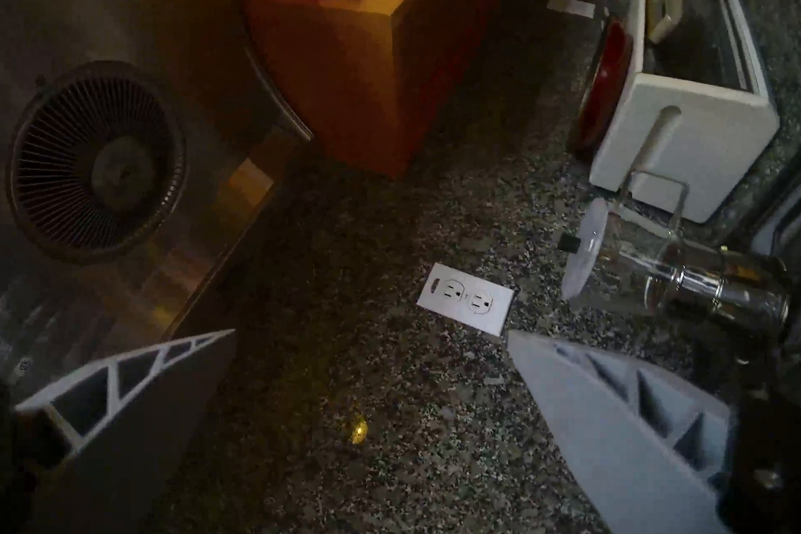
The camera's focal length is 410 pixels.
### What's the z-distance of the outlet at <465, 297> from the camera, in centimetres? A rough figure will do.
around 53 centimetres

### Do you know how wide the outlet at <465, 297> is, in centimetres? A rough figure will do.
around 7 centimetres

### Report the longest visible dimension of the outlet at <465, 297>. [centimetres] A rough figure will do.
around 11 centimetres

